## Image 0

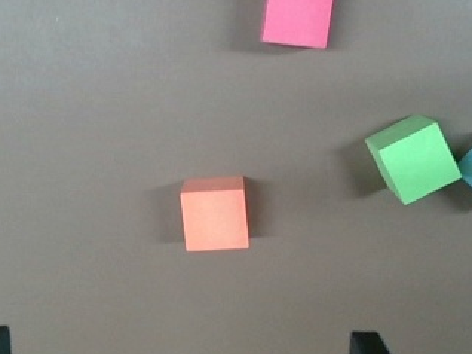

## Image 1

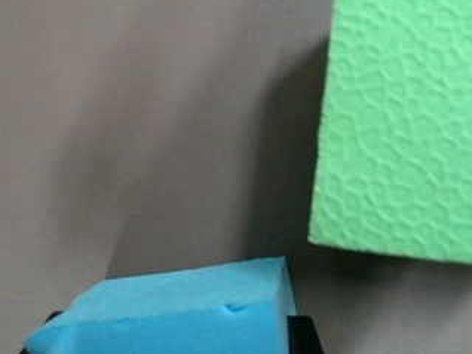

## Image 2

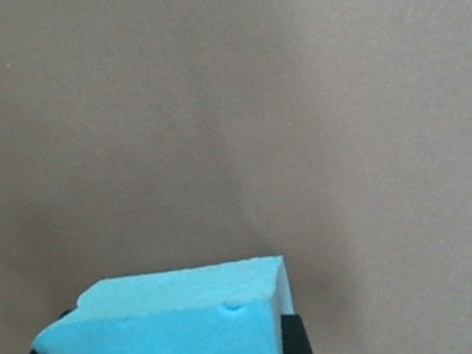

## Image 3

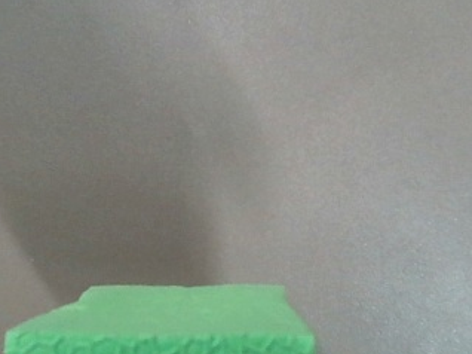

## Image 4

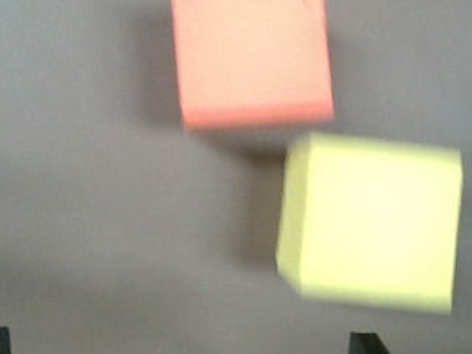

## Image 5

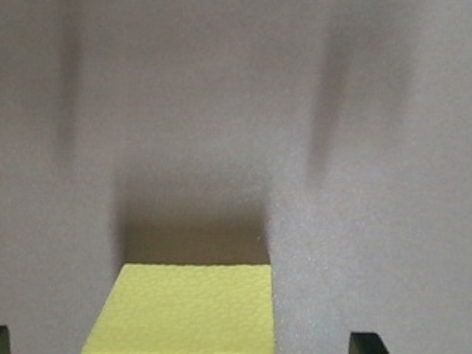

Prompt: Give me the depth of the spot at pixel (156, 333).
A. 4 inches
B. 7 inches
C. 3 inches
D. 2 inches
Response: B.

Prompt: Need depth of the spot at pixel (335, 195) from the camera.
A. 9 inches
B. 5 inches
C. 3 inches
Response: A.

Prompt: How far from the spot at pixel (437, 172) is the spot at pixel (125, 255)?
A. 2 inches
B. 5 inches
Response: B.

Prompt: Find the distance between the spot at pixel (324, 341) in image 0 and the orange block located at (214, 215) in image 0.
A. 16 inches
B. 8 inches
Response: B.

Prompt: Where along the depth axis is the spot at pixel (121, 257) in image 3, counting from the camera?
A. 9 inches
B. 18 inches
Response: A.

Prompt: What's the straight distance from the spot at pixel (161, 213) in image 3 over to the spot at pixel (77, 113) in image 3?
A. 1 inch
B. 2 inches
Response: B.

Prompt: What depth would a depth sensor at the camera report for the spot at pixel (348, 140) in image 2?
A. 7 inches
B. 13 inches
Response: A.

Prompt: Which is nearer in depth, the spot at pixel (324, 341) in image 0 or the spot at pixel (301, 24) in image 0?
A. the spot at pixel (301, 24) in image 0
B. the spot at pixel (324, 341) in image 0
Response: A.

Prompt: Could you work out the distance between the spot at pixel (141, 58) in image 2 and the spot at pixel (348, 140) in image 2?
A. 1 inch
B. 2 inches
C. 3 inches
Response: C.

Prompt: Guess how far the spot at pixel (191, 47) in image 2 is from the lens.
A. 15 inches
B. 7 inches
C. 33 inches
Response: B.

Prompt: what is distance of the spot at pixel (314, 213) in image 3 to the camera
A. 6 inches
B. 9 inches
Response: B.

